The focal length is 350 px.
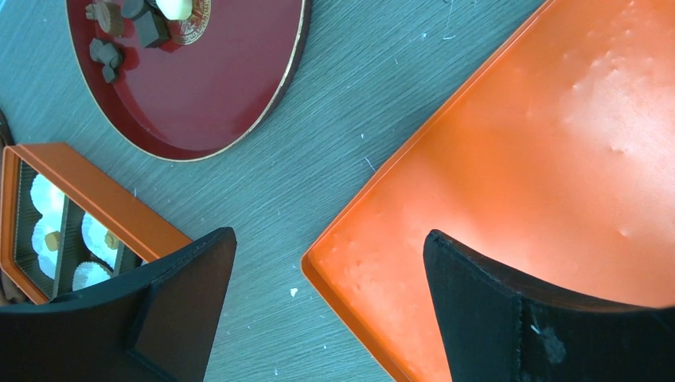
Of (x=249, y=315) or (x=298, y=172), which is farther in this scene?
(x=249, y=315)

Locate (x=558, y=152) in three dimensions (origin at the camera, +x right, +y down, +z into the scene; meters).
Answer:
(0.152, -0.029, 0.230)

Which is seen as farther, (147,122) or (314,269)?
(147,122)

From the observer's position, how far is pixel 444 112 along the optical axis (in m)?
0.26

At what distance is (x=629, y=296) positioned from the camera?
22.8 centimetres

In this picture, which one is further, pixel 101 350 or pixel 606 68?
pixel 606 68

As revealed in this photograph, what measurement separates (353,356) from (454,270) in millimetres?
256

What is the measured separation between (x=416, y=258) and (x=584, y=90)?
0.542 feet

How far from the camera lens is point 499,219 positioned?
0.25 meters

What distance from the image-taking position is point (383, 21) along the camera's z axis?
0.26 meters

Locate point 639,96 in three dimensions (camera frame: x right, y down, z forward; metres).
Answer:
(0.186, -0.060, 0.207)

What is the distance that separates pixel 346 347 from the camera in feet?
1.09

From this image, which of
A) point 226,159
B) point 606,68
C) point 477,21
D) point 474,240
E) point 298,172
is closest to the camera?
point 606,68

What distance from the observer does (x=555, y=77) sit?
22.2 centimetres

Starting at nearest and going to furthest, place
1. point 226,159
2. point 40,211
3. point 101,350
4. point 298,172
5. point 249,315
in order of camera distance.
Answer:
point 101,350, point 298,172, point 226,159, point 249,315, point 40,211

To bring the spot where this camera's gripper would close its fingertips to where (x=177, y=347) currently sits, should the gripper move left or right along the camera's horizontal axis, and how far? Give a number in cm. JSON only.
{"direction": "left", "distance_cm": 4.0}

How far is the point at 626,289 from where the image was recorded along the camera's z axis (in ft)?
0.75

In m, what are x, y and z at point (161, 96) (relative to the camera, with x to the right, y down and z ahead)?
(-0.187, -0.107, 0.371)

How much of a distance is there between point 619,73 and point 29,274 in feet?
2.31

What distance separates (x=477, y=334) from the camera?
95 mm

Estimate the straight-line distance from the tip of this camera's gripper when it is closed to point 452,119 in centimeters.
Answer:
15.7

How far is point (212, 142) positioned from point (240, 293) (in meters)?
0.17

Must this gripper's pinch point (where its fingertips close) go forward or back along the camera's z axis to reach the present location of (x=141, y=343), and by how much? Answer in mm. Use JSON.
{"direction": "back", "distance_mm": 72}

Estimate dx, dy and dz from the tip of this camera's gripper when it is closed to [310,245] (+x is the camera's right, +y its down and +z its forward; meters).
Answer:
(-0.019, 0.030, 0.180)

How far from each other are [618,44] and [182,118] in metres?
0.37

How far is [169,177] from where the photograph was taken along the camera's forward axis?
0.39 metres

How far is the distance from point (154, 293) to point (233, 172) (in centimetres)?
28.0
